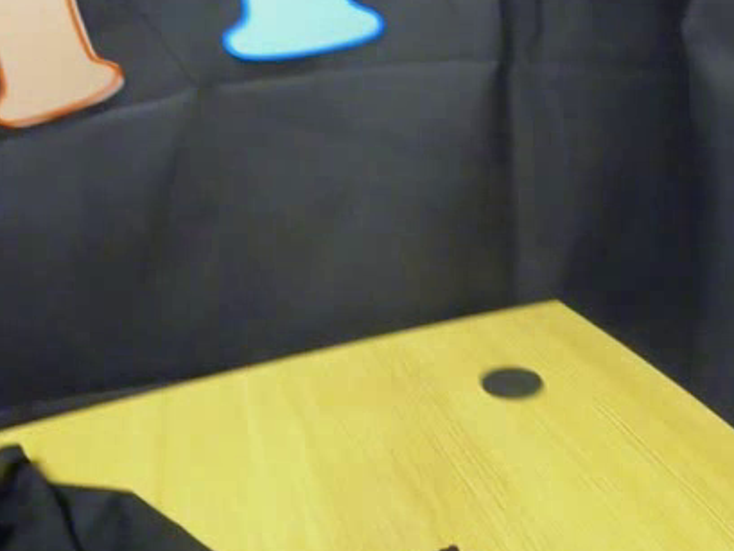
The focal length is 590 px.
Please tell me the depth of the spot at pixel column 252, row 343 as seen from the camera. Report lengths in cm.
Approximately 68cm
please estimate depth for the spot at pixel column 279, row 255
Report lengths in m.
Approximately 0.66m
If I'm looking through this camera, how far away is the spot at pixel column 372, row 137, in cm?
Approximately 65cm
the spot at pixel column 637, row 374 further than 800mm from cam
Nope
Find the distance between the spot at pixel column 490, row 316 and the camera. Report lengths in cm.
Approximately 65cm
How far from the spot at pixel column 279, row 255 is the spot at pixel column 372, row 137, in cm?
Approximately 18cm
